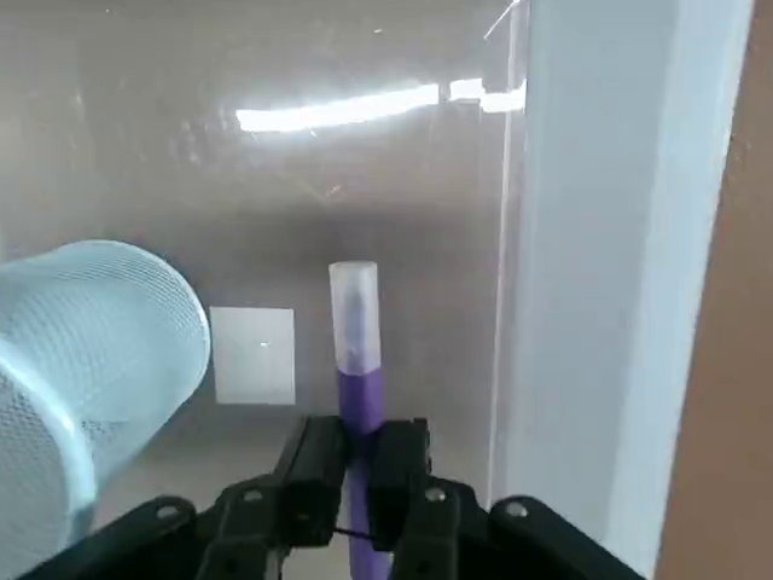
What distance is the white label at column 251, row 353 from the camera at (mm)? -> about 204 millimetres
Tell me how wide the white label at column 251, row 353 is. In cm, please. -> about 3.5 centimetres
